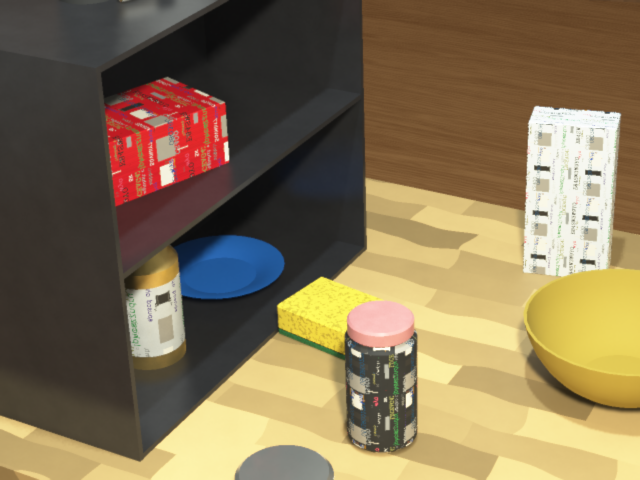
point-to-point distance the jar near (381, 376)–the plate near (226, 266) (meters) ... 0.39
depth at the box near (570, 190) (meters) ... 1.52
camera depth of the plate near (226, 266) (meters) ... 1.60
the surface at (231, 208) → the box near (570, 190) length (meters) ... 0.41
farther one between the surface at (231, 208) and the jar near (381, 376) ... surface at (231, 208)
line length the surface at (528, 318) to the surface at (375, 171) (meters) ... 1.95
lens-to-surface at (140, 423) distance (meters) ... 1.35
